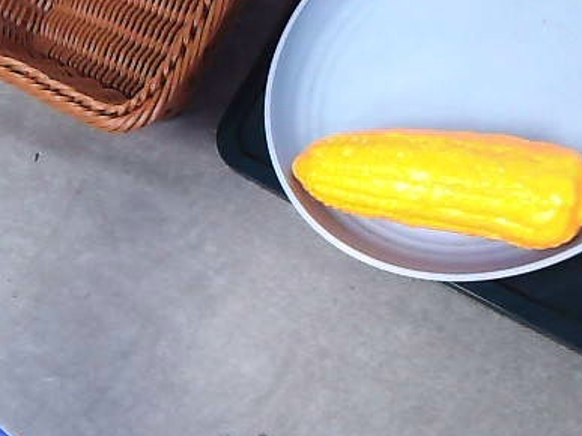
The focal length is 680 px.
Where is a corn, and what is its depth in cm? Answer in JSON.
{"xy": [447, 185], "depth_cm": 29.2}
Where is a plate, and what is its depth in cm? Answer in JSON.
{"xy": [439, 26], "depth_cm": 35.7}
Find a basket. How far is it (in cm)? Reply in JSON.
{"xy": [101, 18], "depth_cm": 43.8}
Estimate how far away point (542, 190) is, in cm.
27.5
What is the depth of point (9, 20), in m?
0.449
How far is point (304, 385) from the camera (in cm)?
34.5
